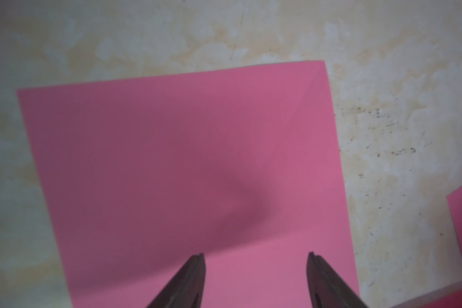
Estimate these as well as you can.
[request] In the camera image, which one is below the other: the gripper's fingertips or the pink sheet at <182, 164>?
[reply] The gripper's fingertips appear below the pink sheet at <182, 164> in the camera image.
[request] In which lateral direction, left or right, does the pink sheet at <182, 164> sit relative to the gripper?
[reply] Easy: left.
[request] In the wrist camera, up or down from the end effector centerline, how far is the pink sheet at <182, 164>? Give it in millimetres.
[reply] A correction of 37 millimetres up.
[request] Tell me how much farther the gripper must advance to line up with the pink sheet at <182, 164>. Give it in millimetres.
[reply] The pink sheet at <182, 164>: 32 millimetres.
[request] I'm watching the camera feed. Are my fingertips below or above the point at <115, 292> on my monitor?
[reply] In the picture, the fingertips are above the point at <115, 292>.
